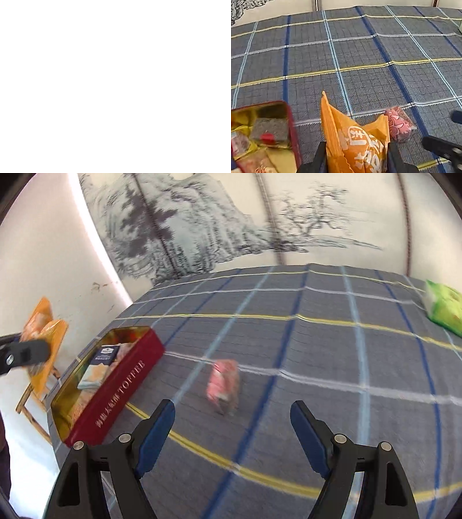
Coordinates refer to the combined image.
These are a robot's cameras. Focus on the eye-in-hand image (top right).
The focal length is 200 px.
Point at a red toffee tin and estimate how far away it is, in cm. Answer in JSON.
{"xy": [292, 133], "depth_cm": 23.7}
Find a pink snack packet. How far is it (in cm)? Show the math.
Location: (400, 123)
Endpoints: (395, 106), (404, 139)
Size in pixels = √((404 - 395)² + (139 - 106)²) = 34 px
True size ≈ 5.1 cm
Depth = focal length × true size / size in pixels = 200 × 5.1 / 34 = 30.0 cm
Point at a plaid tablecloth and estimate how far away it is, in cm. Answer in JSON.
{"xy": [328, 52], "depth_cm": 42.5}
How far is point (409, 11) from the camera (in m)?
0.598
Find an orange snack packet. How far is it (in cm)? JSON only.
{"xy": [357, 146], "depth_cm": 11.1}
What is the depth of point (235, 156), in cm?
23.7
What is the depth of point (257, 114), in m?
0.275
